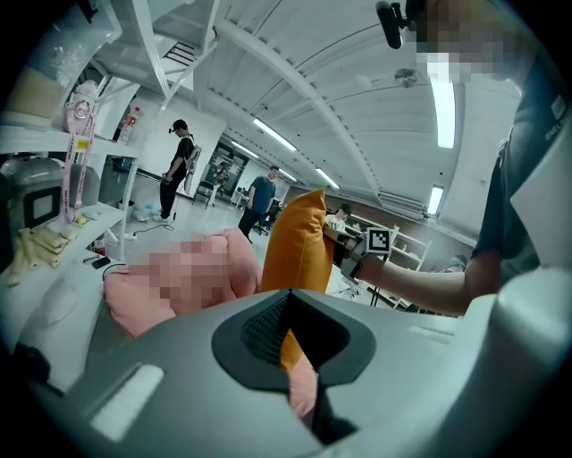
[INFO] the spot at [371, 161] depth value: 2.6 meters
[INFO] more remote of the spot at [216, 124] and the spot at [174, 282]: the spot at [216, 124]
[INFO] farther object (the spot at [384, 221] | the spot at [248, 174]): the spot at [248, 174]
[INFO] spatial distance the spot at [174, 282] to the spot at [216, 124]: 4.9 meters
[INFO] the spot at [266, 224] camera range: 4.0 meters
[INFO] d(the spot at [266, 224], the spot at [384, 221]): 3.8 meters
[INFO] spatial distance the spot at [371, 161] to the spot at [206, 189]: 4.5 meters
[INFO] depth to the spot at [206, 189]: 3.7 meters
